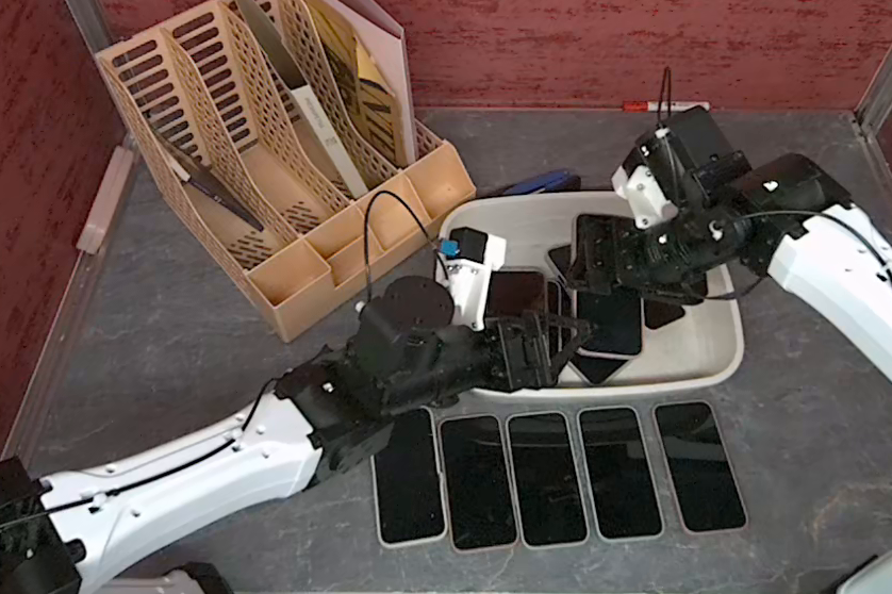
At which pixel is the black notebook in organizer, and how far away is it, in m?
(202, 176), 1.125 m
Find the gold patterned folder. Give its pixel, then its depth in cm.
(374, 75), 92.8 cm
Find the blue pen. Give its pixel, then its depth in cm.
(559, 178), 112.6 cm
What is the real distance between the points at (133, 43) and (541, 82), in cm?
60.2
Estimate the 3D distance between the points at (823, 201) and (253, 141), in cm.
84.7
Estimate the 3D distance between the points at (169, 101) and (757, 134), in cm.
87.3
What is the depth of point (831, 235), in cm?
52.3
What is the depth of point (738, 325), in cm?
90.8
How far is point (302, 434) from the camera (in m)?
0.560
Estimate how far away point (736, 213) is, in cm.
55.2
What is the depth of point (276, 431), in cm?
55.2
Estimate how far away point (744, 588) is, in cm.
80.3
